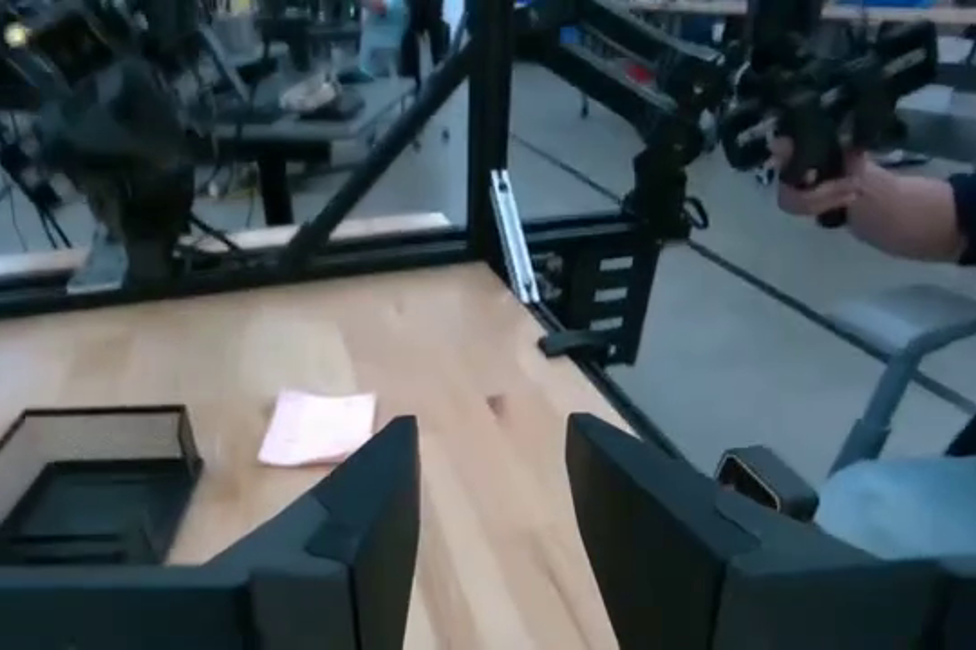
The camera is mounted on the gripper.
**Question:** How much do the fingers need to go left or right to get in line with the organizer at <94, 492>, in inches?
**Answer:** left: 9.0 inches

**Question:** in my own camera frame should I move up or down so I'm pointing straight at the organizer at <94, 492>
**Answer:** down

